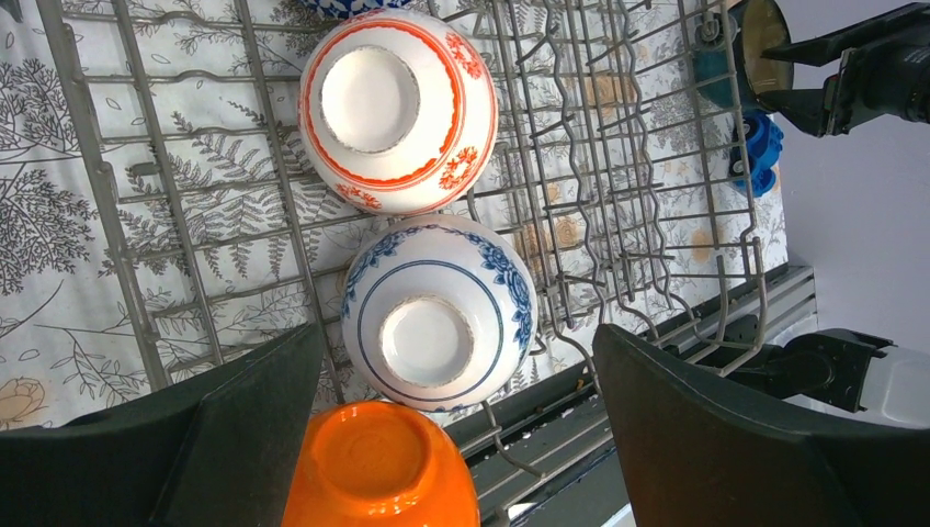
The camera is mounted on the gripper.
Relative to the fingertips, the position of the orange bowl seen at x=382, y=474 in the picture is lower.
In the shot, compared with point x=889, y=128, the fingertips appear lower.
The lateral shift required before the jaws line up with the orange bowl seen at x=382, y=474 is 3 centimetres left.
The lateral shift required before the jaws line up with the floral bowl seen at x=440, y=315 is 1 centimetre left.
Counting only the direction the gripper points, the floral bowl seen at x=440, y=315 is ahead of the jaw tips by 5 centimetres.
